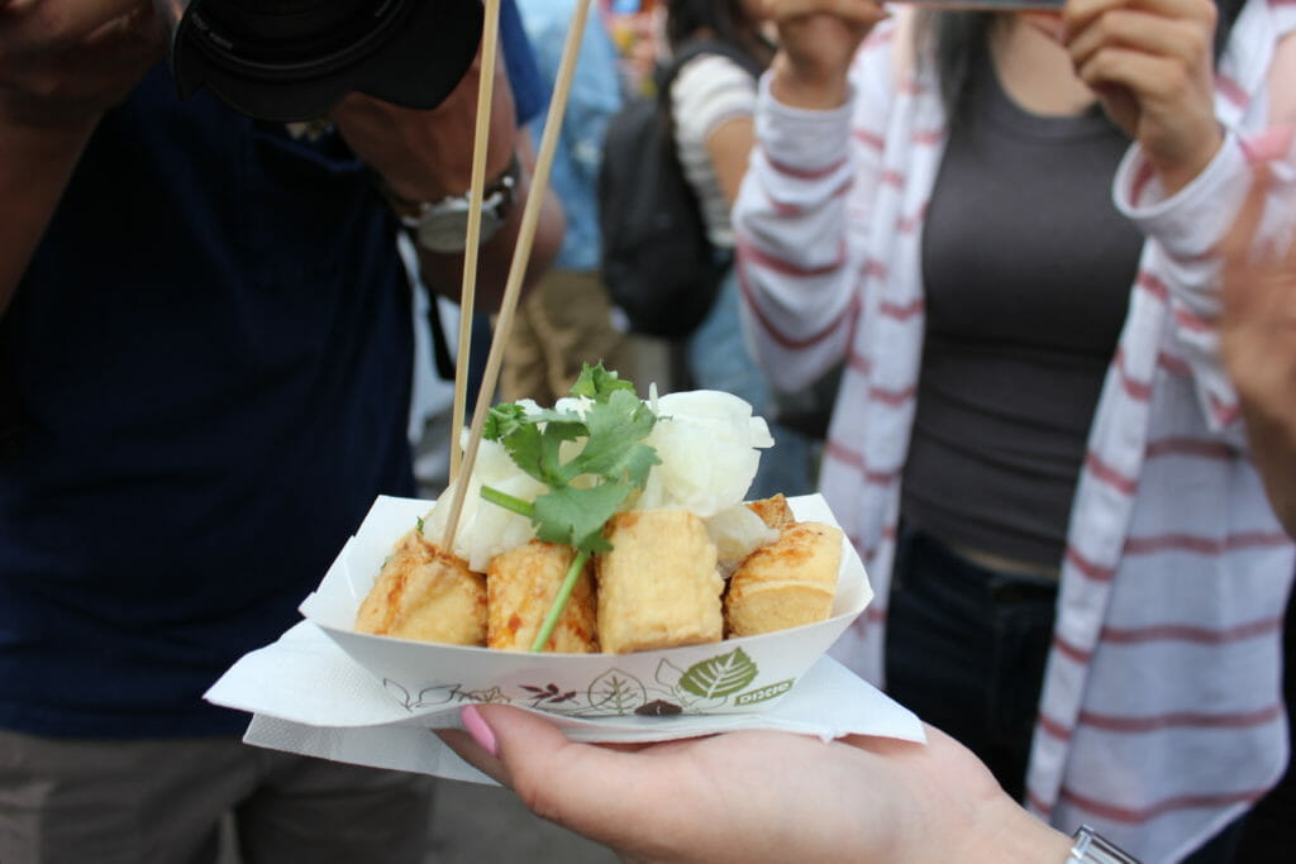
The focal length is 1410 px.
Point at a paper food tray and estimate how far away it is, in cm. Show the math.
Location: (573, 673)
Opposite edges: (305, 615), (814, 662)
Span in pixels = sqrt((814 - 305)^2 + (662 - 615)^2) = 511 px
Real span ≈ 14.7 cm
Depth = focal length * real span / span in pixels = 1410 * 14.7 / 511 = 40.6 cm
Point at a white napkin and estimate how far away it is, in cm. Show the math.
Location: (398, 736)
Opposite edges: (206, 695), (922, 725)
Span in pixels = sqrt((922 - 206)^2 + (725 - 695)^2) = 717 px
Real span ≈ 21.3 cm
Depth = focal length * real span / span in pixels = 1410 * 21.3 / 717 = 41.9 cm
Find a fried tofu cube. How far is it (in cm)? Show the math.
Location: (658, 583)
Opposite edges: (652, 649), (662, 510)
Span in pixels = sqrt((662 - 652)^2 + (649 - 510)^2) = 139 px
Real span ≈ 3.9 cm
Depth = focal length * real span / span in pixels = 1410 * 3.9 / 139 = 39.6 cm
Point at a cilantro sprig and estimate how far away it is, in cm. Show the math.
Location: (580, 472)
Opposite edges: (533, 650), (600, 363)
Span in pixels = sqrt((600 - 533)^2 + (650 - 363)^2) = 295 px
Real span ≈ 8.5 cm
Depth = focal length * real span / span in pixels = 1410 * 8.5 / 295 = 40.6 cm
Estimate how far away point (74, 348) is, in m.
0.48
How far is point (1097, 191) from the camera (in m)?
0.57
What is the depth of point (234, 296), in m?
0.50
